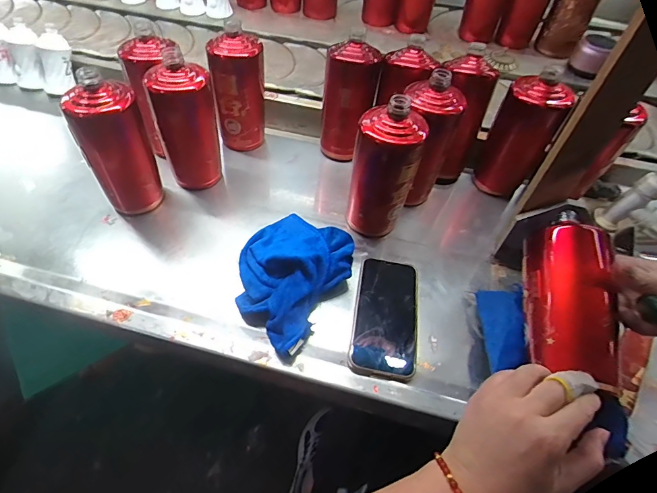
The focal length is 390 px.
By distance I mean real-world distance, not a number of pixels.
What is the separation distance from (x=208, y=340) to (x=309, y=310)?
0.123 m

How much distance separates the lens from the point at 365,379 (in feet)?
1.426

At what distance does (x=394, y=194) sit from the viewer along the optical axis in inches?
20.13

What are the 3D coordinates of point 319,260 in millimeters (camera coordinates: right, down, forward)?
(-12, 17, 476)

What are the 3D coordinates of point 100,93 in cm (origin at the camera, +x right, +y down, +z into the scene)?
(-27.0, -18.2, 45.1)

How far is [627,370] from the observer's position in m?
0.450

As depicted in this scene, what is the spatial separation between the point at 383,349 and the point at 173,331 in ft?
0.805

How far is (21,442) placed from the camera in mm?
984

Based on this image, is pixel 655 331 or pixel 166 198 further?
pixel 166 198

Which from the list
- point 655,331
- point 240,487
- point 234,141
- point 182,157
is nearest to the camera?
point 655,331

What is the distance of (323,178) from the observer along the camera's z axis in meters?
0.668

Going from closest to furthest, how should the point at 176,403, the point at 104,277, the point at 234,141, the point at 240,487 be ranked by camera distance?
the point at 104,277 → the point at 234,141 → the point at 240,487 → the point at 176,403

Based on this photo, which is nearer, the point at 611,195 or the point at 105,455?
the point at 611,195

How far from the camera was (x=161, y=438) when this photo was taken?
40.90 inches

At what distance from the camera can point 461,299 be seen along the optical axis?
1.705 feet

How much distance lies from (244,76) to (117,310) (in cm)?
37.4

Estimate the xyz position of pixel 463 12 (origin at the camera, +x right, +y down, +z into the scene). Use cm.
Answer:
(27.3, -47.8, 80.0)

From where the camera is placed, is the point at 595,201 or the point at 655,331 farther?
the point at 595,201

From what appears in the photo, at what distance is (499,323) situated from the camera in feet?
1.521

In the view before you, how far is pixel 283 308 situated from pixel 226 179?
27.9 cm

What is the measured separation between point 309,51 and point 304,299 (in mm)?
590

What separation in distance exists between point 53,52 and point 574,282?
898 millimetres

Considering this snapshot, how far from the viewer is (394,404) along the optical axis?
1.389ft
